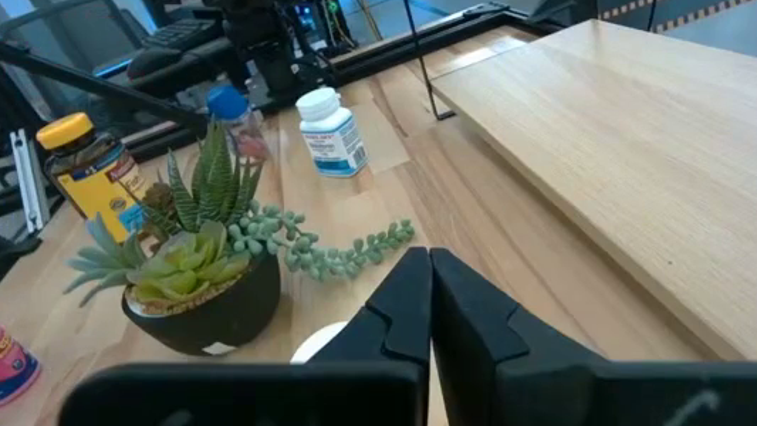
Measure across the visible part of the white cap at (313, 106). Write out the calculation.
Real size ≈ 4.1 cm
Edges: (300, 113), (338, 94)
Apparent size = √((338 − 300)² + (113 − 94)²) = 42 px
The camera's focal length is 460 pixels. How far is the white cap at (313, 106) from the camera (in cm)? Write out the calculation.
Depth = focal length × real size / apparent size = 460 × 4.1 / 42 = 44.9 cm
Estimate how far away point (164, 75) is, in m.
1.01
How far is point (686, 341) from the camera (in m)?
0.23
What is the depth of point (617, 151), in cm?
29.4
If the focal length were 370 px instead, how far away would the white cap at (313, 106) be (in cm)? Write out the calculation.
Depth = focal length × real size / apparent size = 370 × 4.1 / 42 = 36.1 cm
